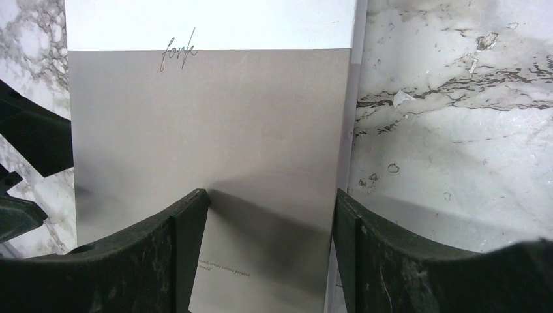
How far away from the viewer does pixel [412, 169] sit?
14.7 cm.
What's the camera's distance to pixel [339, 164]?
12.4 cm.
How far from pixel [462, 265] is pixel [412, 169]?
11.2 cm.
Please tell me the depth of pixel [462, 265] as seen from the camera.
4.4 cm.
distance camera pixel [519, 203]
12.4 cm.
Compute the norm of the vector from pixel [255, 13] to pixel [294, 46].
2.4 cm.
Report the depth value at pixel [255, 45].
12.8 cm.
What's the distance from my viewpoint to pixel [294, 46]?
12.2 cm.
